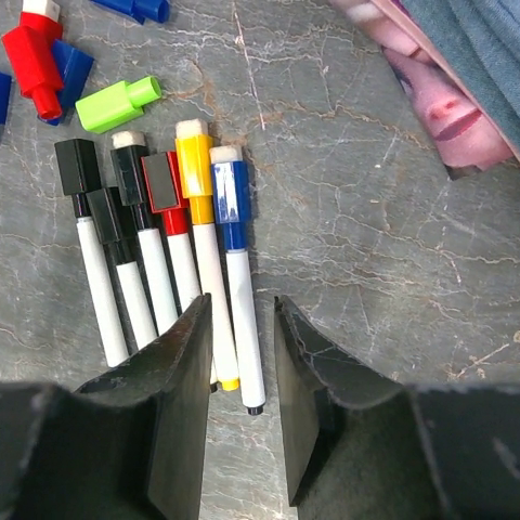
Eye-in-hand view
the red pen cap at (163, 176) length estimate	0.033 metres.
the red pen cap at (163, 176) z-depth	0.169 metres.
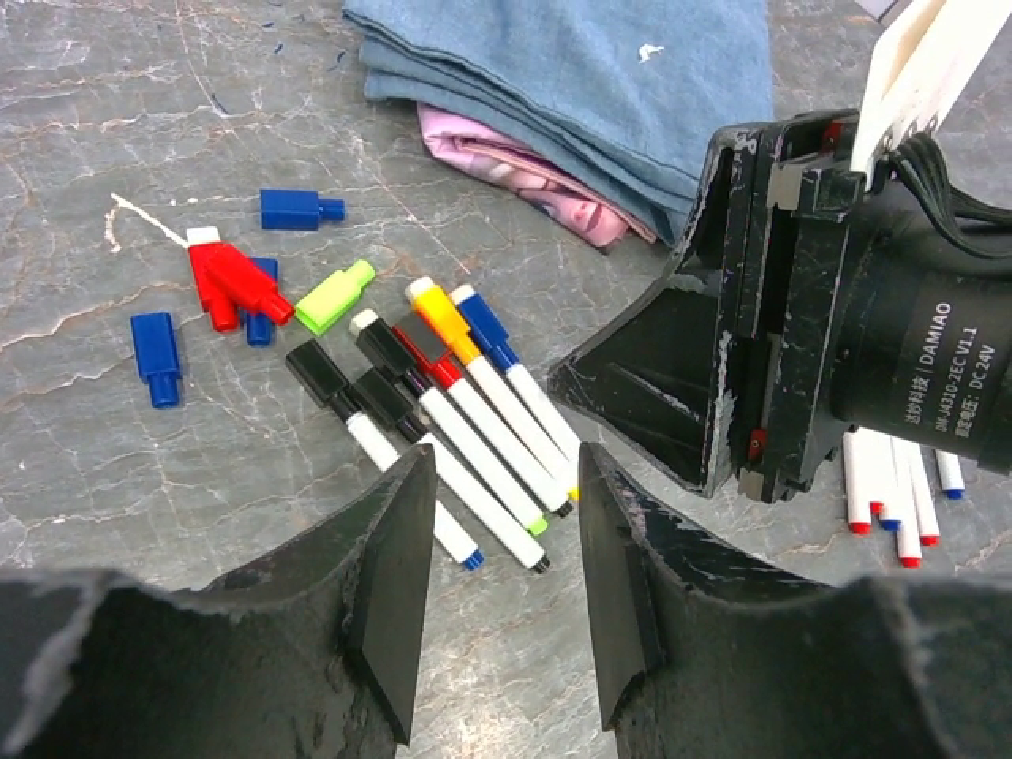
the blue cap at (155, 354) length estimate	0.034 metres.
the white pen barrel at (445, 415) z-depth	0.244 metres.
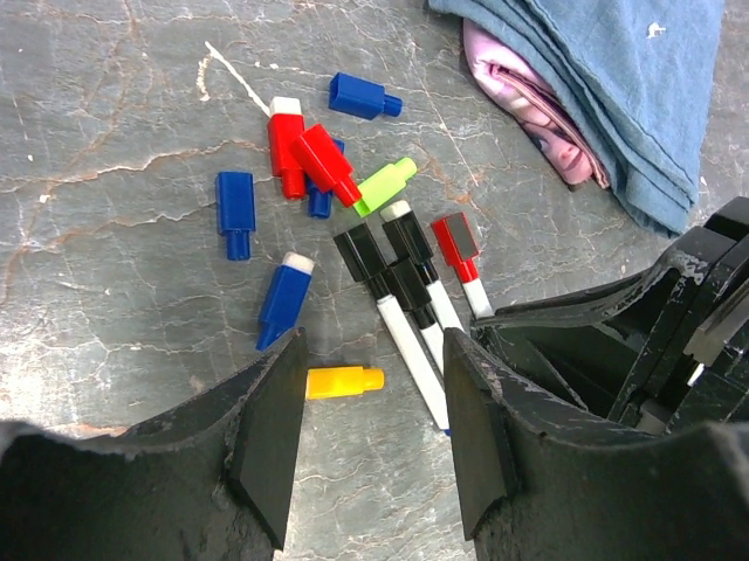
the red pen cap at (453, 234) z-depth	0.220 metres.
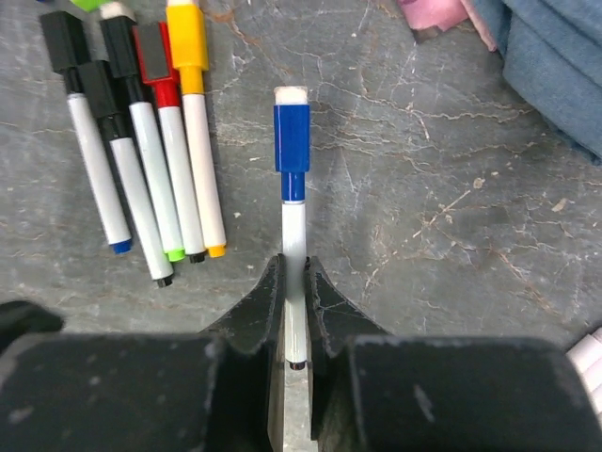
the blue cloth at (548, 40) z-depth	0.123 metres.
